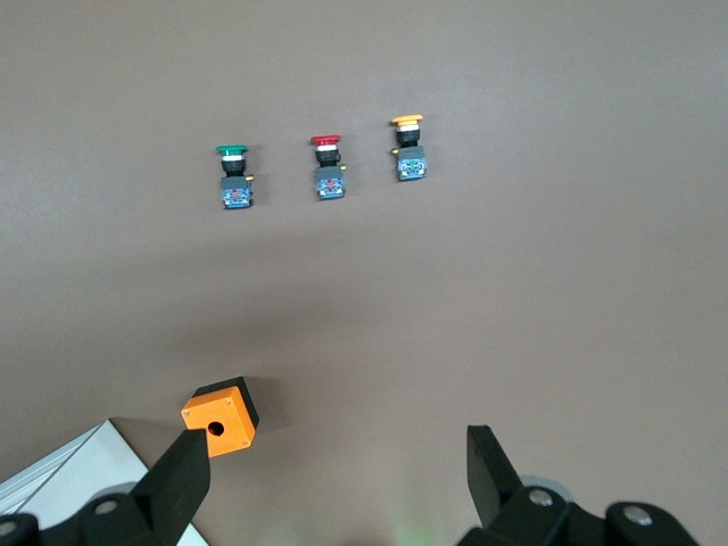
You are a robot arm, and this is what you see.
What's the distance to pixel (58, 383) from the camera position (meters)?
It's about 0.632 m away.
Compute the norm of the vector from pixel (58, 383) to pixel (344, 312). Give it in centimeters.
Roughly 42.8 cm.
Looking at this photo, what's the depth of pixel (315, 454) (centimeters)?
It's 66.9 cm away.
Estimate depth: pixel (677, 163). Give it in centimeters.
Roughly 58.4 cm from the viewpoint.
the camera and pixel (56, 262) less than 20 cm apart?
No
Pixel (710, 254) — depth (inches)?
Approximately 24.1 in.
